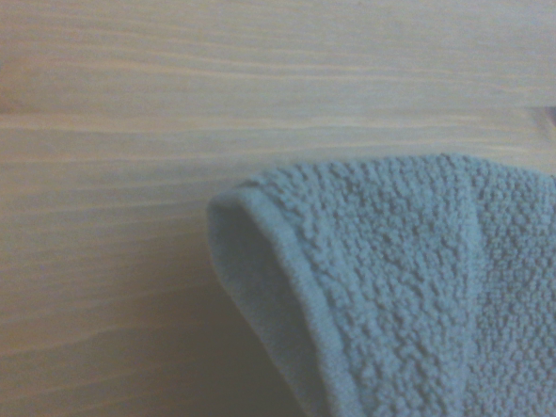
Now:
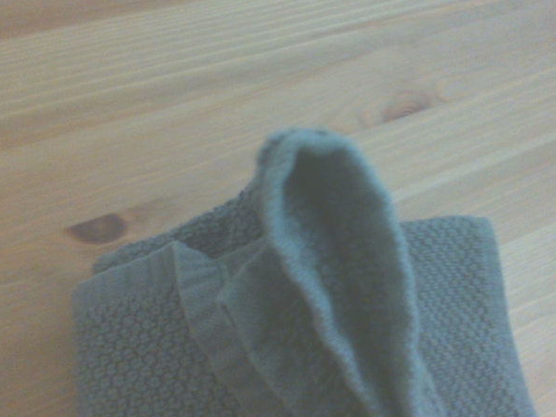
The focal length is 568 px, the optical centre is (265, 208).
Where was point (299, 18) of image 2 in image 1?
out of view
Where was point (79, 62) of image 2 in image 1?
out of view
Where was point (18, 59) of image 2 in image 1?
out of view
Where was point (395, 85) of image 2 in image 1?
out of view
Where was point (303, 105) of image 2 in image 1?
out of view
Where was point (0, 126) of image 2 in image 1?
out of view
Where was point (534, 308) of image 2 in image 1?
out of view
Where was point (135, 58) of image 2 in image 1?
out of view
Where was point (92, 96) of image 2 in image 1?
out of view
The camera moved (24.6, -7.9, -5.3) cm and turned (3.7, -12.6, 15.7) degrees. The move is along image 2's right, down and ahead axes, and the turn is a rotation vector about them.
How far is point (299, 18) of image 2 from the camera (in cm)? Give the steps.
In image 1: out of view, so can't triangulate
Depth by eye ≈ 34.8 cm
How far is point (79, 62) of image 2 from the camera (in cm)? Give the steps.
In image 1: out of view, so can't triangulate
Depth by eye ≈ 30.1 cm
